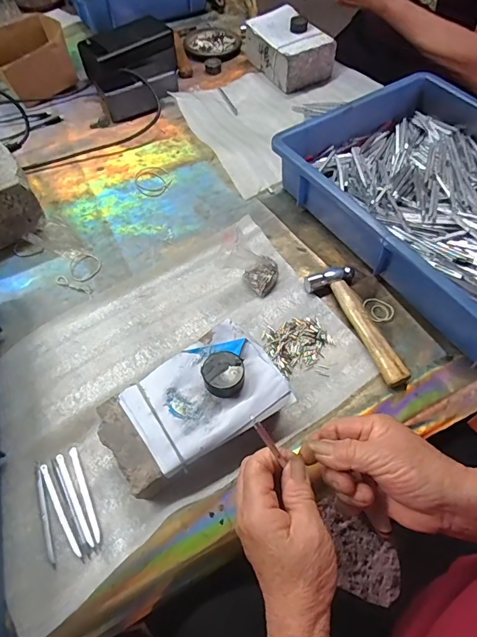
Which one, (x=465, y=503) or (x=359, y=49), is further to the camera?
(x=359, y=49)

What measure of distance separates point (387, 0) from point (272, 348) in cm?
60.9

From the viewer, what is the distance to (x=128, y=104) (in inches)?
25.91

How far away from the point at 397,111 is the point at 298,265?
311mm

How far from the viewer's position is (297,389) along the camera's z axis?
428mm

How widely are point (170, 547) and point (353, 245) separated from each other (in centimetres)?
38.7

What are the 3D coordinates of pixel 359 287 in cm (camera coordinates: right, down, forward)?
(14.3, -3.7, 48.6)

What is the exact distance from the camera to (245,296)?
49.0 centimetres

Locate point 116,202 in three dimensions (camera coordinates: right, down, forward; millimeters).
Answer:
(-171, -161, 573)

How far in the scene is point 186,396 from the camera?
1.242 feet

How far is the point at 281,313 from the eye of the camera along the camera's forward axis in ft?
1.558

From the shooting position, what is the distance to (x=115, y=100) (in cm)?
65.2

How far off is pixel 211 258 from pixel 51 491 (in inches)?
11.92

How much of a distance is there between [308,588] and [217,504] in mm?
129

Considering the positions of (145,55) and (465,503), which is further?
(145,55)

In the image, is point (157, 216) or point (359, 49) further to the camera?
point (359, 49)

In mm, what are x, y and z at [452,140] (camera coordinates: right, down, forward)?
(297, -246, 571)

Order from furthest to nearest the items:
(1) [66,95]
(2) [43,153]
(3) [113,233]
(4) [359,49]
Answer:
(4) [359,49], (1) [66,95], (2) [43,153], (3) [113,233]

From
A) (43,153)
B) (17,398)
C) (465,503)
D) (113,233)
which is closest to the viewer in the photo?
(465,503)

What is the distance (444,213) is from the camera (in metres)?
0.497

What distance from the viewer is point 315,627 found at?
0.251m

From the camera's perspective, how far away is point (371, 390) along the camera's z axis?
1.391 ft

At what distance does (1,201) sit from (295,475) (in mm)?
452
